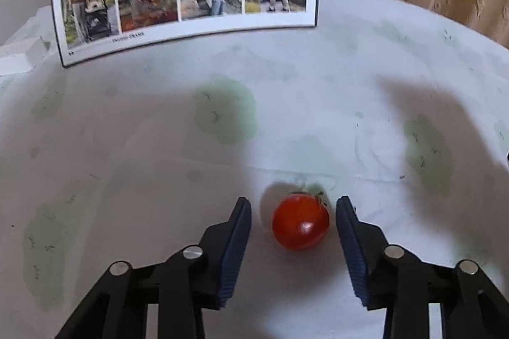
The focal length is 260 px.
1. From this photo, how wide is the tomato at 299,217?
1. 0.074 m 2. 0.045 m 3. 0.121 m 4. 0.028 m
4.
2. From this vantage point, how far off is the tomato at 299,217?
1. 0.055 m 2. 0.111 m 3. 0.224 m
2.
